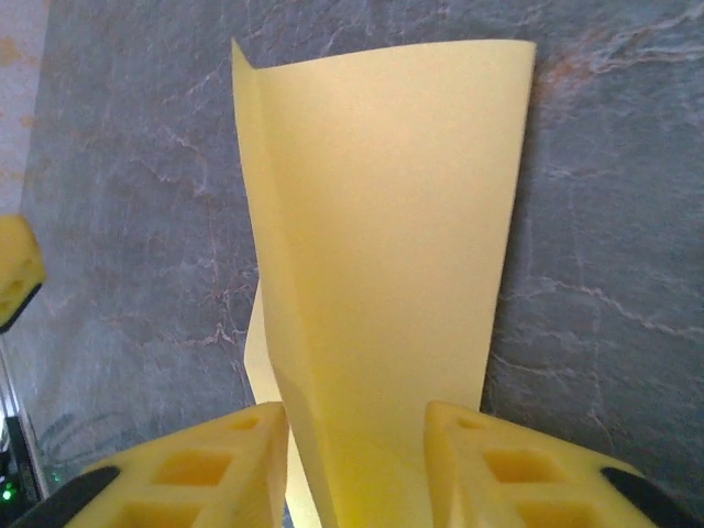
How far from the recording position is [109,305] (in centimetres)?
27.3

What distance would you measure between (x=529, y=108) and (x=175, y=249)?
0.582 ft

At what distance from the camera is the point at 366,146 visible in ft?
0.398

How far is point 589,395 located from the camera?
0.087 m

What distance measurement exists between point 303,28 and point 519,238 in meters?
0.113

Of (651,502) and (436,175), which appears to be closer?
(651,502)

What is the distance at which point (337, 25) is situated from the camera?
144 millimetres

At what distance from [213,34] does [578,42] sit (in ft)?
0.553

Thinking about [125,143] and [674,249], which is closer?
[674,249]

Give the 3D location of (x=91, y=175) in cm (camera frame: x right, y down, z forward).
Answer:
(-19.4, -6.2, 31.3)

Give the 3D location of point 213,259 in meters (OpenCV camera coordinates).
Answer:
(-0.063, -0.001, 0.189)

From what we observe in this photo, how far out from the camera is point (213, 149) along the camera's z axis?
0.638ft

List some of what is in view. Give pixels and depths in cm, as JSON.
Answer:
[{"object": "paper plane", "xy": [380, 242], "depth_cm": 11.8}]

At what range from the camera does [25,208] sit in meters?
0.468

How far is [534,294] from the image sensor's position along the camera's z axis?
9.5 centimetres

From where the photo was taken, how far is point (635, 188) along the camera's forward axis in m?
0.083

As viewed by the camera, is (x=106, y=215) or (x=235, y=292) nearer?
(x=235, y=292)

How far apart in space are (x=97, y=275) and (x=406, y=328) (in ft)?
0.861
